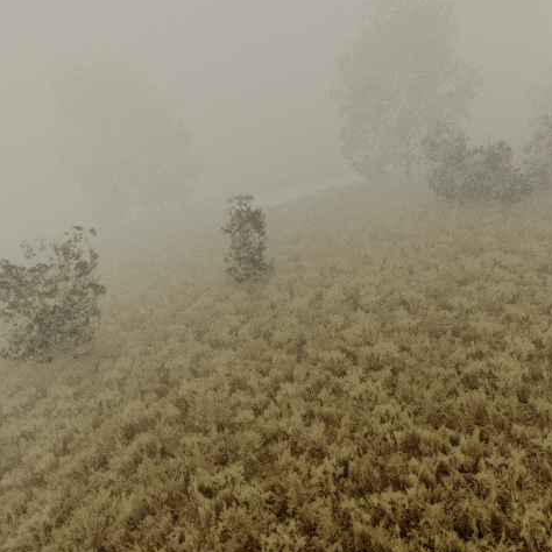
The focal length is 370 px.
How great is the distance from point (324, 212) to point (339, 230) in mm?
7752

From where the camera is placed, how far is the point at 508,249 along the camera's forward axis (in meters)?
11.8

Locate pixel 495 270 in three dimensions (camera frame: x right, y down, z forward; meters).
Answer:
(6.20, -0.15, 10.16)

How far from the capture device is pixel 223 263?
60.0ft

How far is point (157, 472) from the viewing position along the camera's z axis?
6153mm

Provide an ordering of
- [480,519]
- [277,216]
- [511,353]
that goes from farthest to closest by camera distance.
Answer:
[277,216]
[511,353]
[480,519]

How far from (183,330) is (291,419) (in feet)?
23.1

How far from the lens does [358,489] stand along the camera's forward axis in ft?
17.3

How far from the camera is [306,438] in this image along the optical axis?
631 cm

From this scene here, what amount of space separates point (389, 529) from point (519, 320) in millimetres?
5840

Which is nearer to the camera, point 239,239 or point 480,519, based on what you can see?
point 480,519

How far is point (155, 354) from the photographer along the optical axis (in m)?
10.2

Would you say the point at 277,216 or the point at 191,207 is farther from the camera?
the point at 191,207

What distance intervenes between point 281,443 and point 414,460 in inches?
83.8

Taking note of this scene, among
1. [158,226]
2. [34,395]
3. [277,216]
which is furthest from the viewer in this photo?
[158,226]

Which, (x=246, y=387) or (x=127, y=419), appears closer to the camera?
(x=127, y=419)

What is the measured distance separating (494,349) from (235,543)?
607cm

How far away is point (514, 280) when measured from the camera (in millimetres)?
10092

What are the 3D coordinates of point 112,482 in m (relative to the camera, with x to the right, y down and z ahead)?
(-2.72, 3.45, 6.50)

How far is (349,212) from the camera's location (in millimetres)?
23999

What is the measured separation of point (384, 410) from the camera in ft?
20.7

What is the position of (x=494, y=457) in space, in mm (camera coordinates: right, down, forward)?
(3031, 2501, 5054)
